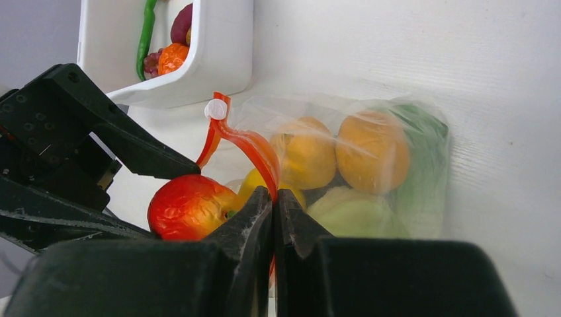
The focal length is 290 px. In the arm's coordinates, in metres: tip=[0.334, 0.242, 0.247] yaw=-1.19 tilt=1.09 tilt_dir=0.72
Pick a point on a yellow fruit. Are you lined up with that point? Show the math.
Yellow fruit: at (302, 143)
Spot straight below the gripper: (338, 191)
Gap right in the picture ≈ -0.023 m
Gap up in the picture ≈ 0.038 m
Picture right, in the arm's axes = (cos(yaw), sin(yaw)) = (cos(-1.19), sin(-1.19)) = (0.372, -0.928)
Picture up, in the arm's axes = (-sin(yaw), cos(yaw)) = (0.928, 0.372)
Move = gap right × picture right + gap up × picture up = -0.023 × (0.372, -0.928) + 0.038 × (0.928, 0.372) = (0.027, 0.035) m
Goal = tip + move = (0.334, 0.242) + (0.027, 0.035) = (0.361, 0.277) m
Length of the move = √(0.027² + 0.035²) = 0.044 m
Lined up (within 0.02 m)? 0.044 ≥ 0.02, so no
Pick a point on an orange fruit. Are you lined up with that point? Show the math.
Orange fruit: at (174, 53)
Spot straight below the gripper: (338, 191)
Gap right in the picture ≈ -0.319 m
Gap up in the picture ≈ 0.234 m
Picture right, in the arm's axes = (cos(yaw), sin(yaw)) = (cos(-1.19), sin(-1.19)) = (0.372, -0.928)
Picture up, in the arm's axes = (-sin(yaw), cos(yaw)) = (0.928, 0.372)
Move = gap right × picture right + gap up × picture up = -0.319 × (0.372, -0.928) + 0.234 × (0.928, 0.372) = (0.098, 0.383) m
Goal = tip + move = (0.334, 0.242) + (0.098, 0.383) = (0.432, 0.625) m
Length of the move = √(0.098² + 0.383²) = 0.395 m
Lined up (within 0.02 m)? 0.395 ≥ 0.02, so no
